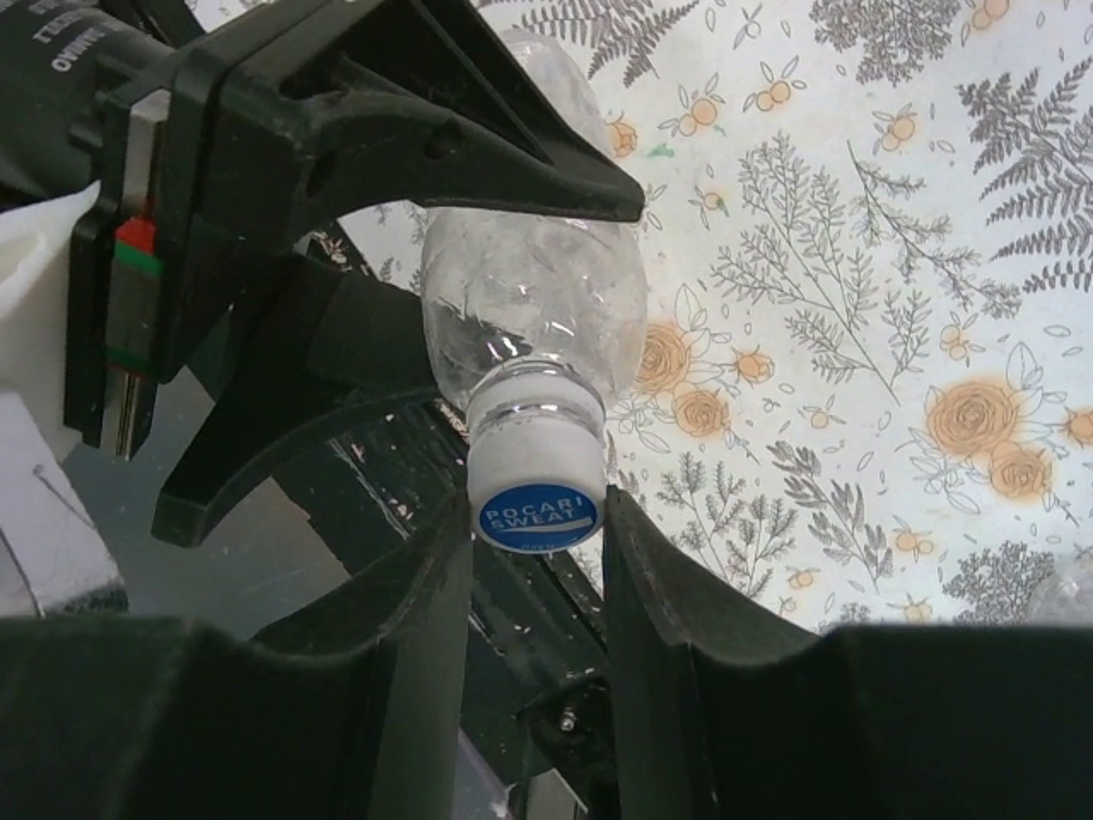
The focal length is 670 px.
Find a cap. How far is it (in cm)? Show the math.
Pixel: (537, 477)
Edge pixels: (468, 463), (603, 463)
Size in the image = 603 - 468 = 135 px
Real size ~ 2.8 cm
Depth = focal length * real size / size in the image = 670 * 2.8 / 135 = 13.9 cm
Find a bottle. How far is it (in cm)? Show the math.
Pixel: (533, 299)
Edge pixels: (438, 378), (629, 386)
Size in the image = sqrt((629 - 438)**2 + (386 - 378)**2) = 191 px
Real size ~ 4.8 cm
Depth = focal length * real size / size in the image = 670 * 4.8 / 191 = 16.8 cm
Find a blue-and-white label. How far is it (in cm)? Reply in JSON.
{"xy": [533, 516], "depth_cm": 13.7}
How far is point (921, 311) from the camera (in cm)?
34.2
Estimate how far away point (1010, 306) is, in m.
0.33
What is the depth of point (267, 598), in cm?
47.7
